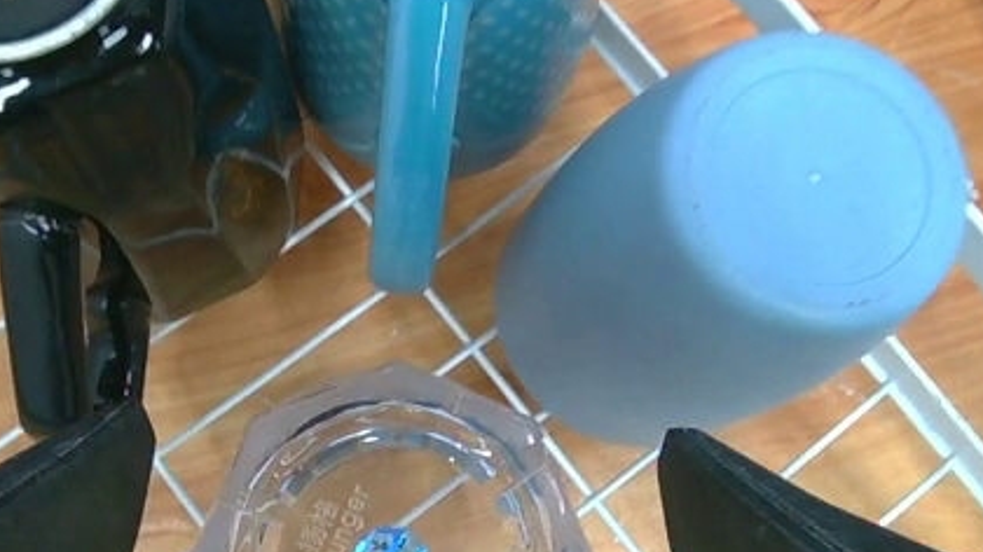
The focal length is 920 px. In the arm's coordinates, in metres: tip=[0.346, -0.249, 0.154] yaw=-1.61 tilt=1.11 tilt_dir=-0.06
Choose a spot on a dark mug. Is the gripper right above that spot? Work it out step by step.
Dark mug: pixel (47, 26)
Spot straight below the gripper: (386, 493)
Error right in the picture ≈ -0.056 m
Error up in the picture ≈ 0.059 m
Picture right, in the arm's axes = (cos(yaw), sin(yaw)) = (cos(-1.61), sin(-1.61)) = (-0.039, -0.999)
Picture up, in the arm's axes = (-sin(yaw), cos(yaw)) = (0.999, -0.039)
Move = error right × picture right + error up × picture up = -0.056 × (-0.039, -0.999) + 0.059 × (0.999, -0.039) = (0.061, 0.054) m
Target = tip + move = (0.346, -0.249) + (0.061, 0.054) = (0.407, -0.195) m
Distance to move = √(0.061² + 0.054²) = 0.081 m
Lined up (within 0.02 m)? 0.081 ≥ 0.02, so no
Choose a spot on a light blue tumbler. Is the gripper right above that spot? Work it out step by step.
Light blue tumbler: pixel (759, 216)
Spot straight below the gripper: (386, 493)
Error right in the picture ≈ 0.055 m
Error up in the picture ≈ 0.035 m
Picture right, in the arm's axes = (cos(yaw), sin(yaw)) = (cos(-1.61), sin(-1.61)) = (-0.039, -0.999)
Picture up, in the arm's axes = (-sin(yaw), cos(yaw)) = (0.999, -0.039)
Move = error right × picture right + error up × picture up = 0.055 × (-0.039, -0.999) + 0.035 × (0.999, -0.039) = (0.033, -0.056) m
Target = tip + move = (0.346, -0.249) + (0.033, -0.056) = (0.379, -0.305) m
Distance to move = √(0.033² + (-0.056)²) = 0.065 m
Lined up (within 0.02 m)? 0.065 ≥ 0.02, so no
